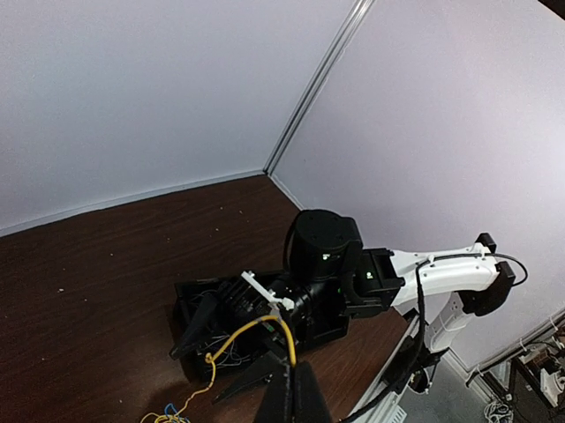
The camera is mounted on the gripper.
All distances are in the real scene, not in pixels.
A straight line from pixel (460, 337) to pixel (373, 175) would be 23.0 in long.
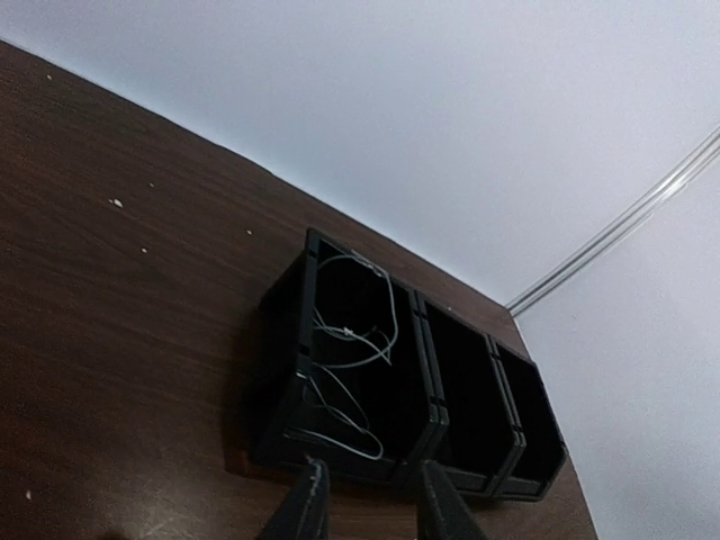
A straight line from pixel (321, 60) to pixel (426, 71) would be 5.4 in long.
